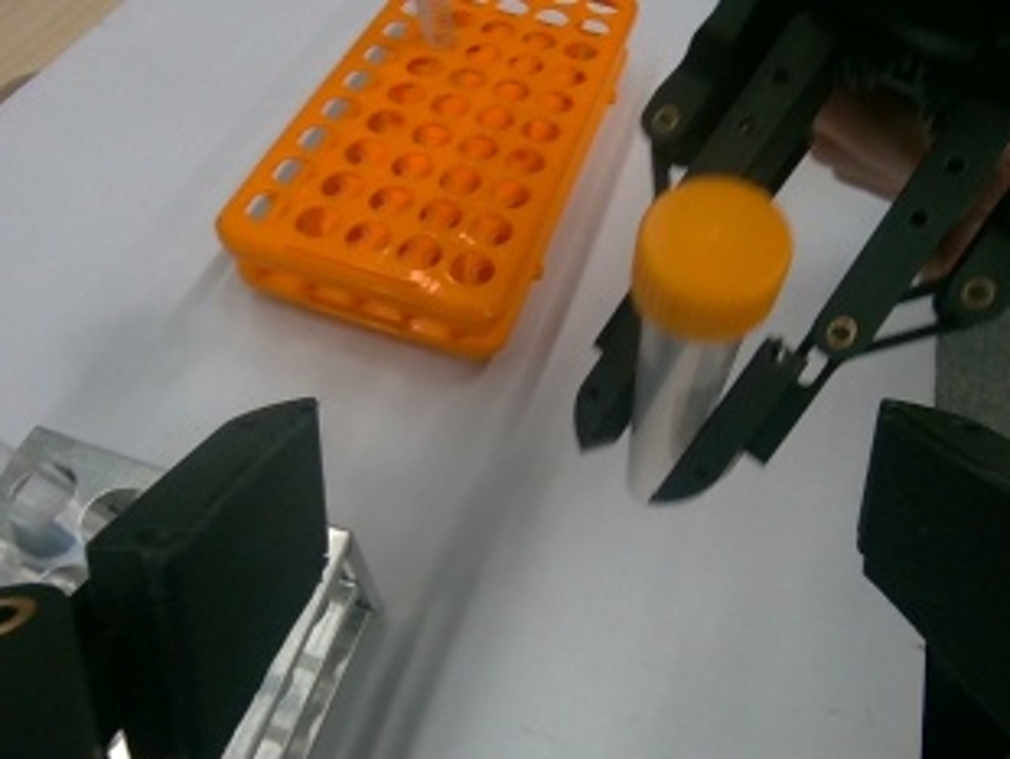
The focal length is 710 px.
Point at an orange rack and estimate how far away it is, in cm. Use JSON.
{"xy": [389, 216], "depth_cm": 29.0}
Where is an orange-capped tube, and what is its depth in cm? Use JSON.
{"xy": [715, 249], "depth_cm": 10.3}
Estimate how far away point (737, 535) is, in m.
0.282
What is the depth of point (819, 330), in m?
0.131
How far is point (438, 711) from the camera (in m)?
0.241
